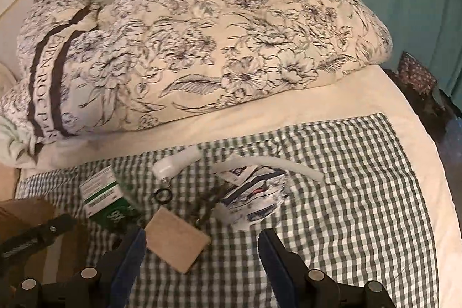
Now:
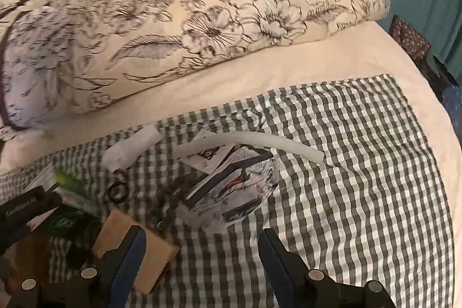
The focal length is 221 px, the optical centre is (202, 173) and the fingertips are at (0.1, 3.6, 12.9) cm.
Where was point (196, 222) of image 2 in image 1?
[227, 219]
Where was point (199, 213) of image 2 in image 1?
[230, 212]
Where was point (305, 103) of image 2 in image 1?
[312, 136]
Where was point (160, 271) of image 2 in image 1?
[195, 257]
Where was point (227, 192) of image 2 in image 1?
[251, 198]
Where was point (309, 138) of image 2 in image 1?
[313, 163]
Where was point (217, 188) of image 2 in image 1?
[246, 193]
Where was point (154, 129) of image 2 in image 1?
[195, 150]
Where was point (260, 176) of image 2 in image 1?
[276, 188]
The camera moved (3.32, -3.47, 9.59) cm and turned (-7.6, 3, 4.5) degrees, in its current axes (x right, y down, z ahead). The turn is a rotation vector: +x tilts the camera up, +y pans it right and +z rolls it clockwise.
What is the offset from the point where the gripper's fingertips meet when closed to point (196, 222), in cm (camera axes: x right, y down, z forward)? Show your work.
Match in image 1: (227, 219)
Lens distortion: small
Corrected for the turn = (227, 219) rotated by (7.6, -3, -4.5) degrees = (217, 187)
Parallax in y = 187 − 222 = -35 px
Pixels from centre = 187 − 173 = 14 px
Depth = (focal length × move down − pixels from centre × move ahead) / parallax = (221 × (-3.47) − 14 × 9.59) / (-35) = (-766.87 − 134.26) / (-35) = -901.13 / (-35) = 25.7 cm
Right of the camera = (x − centre x) × depth / focal length = (196 − 202) × 25.7 / 221 = -0.7 cm
Down from the camera = (y − centre y) × depth / focal length = (222 − 173) × 25.7 / 221 = 5.7 cm
From the fingertips = (right, down, depth) − fingertips = (-0.7, 5.7, 25.7) − (0.1, 3.6, 12.9) = (-0.8, 2.1, 12.8) cm
Between the fingers? no
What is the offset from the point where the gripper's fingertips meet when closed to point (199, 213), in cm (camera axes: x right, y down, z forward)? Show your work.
Match in image 1: (230, 212)
Lens distortion: small
Corrected for the turn = (230, 212) rotated by (7.6, -3, -4.5) degrees = (220, 180)
Parallax in y = 180 − 213 = -33 px
Pixels from centre = 180 − 173 = 7 px
Depth = (focal length × move down − pixels from centre × move ahead) / parallax = (221 × (-3.47) − 7 × 9.59) / (-33) = (-766.87 − 67.13) / (-33) = -834 / (-33) = 25.3 cm
Right of the camera = (x − centre x) × depth / focal length = (199 − 202) × 25.3 / 221 = -0.3 cm
Down from the camera = (y − centre y) × depth / focal length = (213 − 173) × 25.3 / 221 = 4.6 cm
From the fingertips = (right, down, depth) − fingertips = (-0.3, 4.6, 25.3) − (0.1, 3.6, 12.9) = (-0.4, 1.0, 12.4) cm
Between the fingers? no
